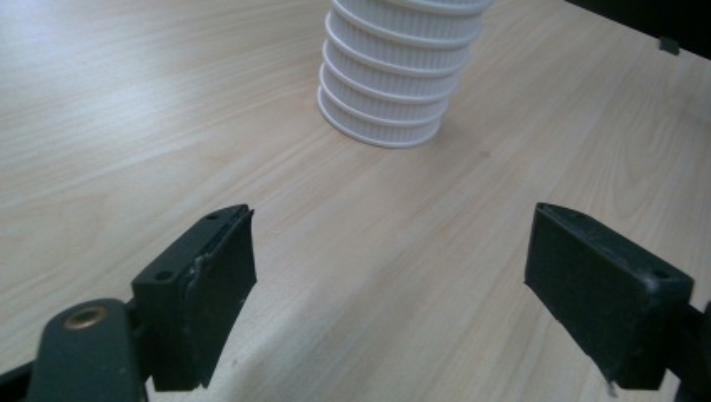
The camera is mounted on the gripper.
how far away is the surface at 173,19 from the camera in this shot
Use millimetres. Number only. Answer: 259
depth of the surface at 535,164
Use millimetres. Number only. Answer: 223
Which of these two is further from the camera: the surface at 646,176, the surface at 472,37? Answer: surface at 646,176
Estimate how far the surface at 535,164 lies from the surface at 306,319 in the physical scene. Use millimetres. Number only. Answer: 169
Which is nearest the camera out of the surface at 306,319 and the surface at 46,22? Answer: surface at 306,319
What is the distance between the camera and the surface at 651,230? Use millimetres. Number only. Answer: 203
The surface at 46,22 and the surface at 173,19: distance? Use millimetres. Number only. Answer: 74
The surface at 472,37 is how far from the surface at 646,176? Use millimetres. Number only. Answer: 161
